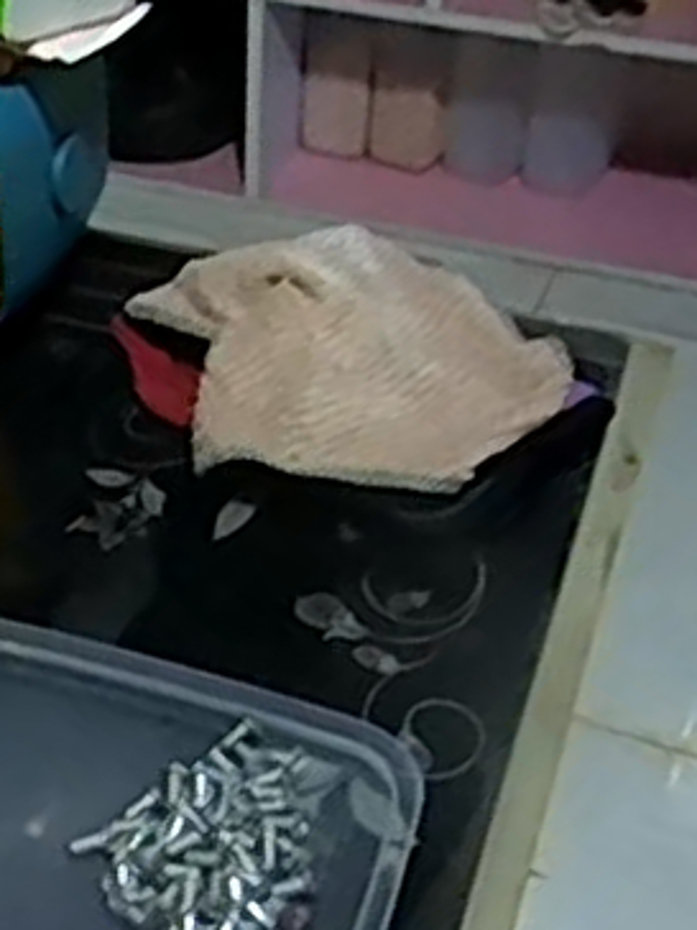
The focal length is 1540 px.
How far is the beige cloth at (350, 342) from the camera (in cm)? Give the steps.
Edge pixels: (128, 316), (572, 359)
True size ≈ 21.2 cm
Size in the image = √((572 - 128)² + (359 - 316)²) = 446 px
Distance from the camera = focal length × true size / size in the image = 1540 × 21.2 / 446 = 73.2 cm
